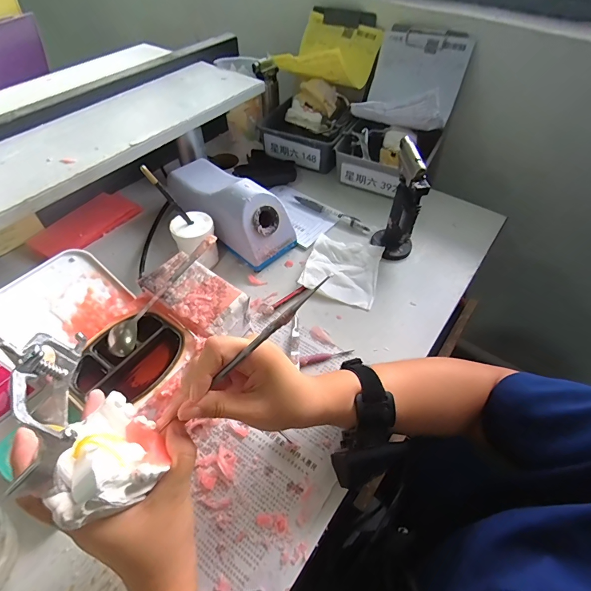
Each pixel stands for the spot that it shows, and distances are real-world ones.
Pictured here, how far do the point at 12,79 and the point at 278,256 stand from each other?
2.126 feet

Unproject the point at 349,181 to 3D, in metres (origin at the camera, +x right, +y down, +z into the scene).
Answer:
(0.098, -0.206, 0.636)

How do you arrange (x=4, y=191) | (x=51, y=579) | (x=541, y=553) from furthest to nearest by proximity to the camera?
1. (x=4, y=191)
2. (x=51, y=579)
3. (x=541, y=553)

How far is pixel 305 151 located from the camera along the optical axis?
2.133ft

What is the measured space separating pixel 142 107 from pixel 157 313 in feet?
1.168

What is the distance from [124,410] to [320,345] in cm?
23.7

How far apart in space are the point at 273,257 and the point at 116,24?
3.473 ft

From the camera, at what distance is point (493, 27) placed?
23.79 inches

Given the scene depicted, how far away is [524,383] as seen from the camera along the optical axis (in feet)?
1.102

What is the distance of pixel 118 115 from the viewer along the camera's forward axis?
0.525m

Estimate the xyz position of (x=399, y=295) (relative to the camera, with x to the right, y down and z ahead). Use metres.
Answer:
(0.145, 0.000, 0.488)

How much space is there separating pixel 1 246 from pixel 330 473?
1.866 feet

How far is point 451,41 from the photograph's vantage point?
60.2cm

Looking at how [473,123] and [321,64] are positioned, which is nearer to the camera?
[321,64]

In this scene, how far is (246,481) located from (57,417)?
17.9 cm

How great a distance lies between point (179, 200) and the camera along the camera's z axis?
0.548m

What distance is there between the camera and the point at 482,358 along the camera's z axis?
1.011m

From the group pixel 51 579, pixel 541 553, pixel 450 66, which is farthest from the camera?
pixel 450 66

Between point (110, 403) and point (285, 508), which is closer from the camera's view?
point (110, 403)

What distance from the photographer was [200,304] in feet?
1.275

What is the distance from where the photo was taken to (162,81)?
609 millimetres

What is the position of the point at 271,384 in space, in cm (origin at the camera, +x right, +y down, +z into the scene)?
(-1.8, 6.5, 25.9)

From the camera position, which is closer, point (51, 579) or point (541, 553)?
point (541, 553)
